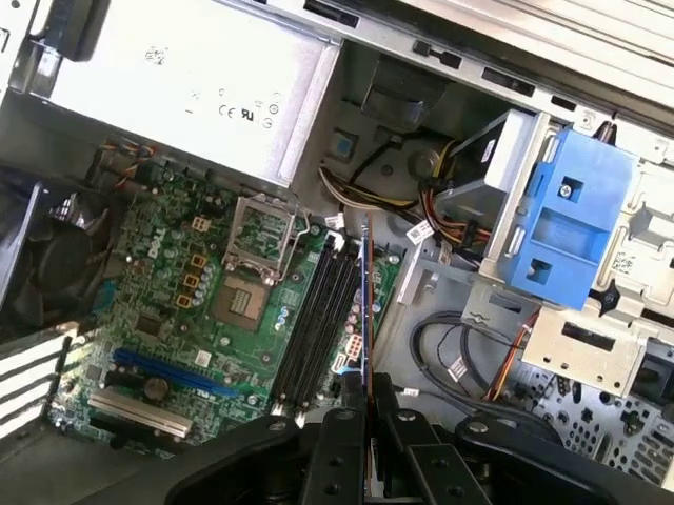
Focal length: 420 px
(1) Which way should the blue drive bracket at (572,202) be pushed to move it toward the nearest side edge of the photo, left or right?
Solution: right
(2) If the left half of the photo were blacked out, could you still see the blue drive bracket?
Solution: yes
